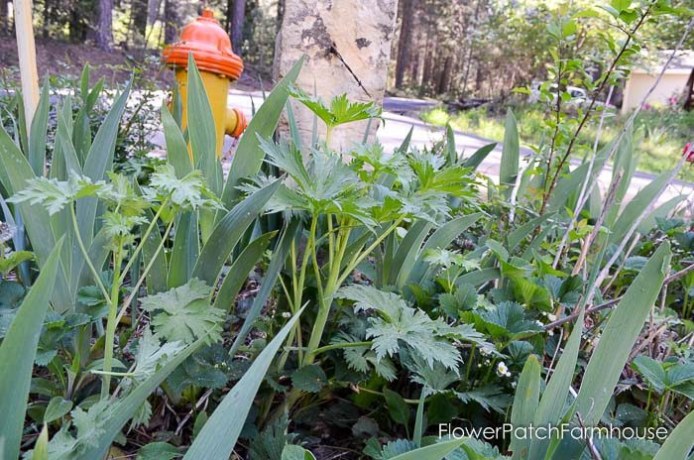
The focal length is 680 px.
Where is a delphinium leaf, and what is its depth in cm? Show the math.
Pixel: (184, 313)
Edges: (142, 305), (222, 319)
Apparent size = √((222 − 142)² + (319 − 305)²) = 81 px
True size ≈ 12.8 cm
Distance = focal length × true size ÷ apparent size = 680 × 12.8 ÷ 81 = 107.5 cm
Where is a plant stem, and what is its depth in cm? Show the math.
Pixel: (111, 323)
Edges: (103, 399), (121, 246)
Apparent size = √((121 − 103)² + (399 − 246)²) = 154 px
True size ≈ 23.2 cm
Distance = focal length × true size ÷ apparent size = 680 × 23.2 ÷ 154 = 102.4 cm
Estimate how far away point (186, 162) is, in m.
1.287
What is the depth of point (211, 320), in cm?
106.4
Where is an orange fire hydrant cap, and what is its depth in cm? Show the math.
Pixel: (205, 48)
Edges: (180, 37), (242, 63)
Apparent size = √((242 − 180)² + (63 − 37)²) = 67 px
True size ≈ 20.7 cm
Distance = focal length × true size ÷ apparent size = 680 × 20.7 ÷ 67 = 210.1 cm
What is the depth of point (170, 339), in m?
1.041
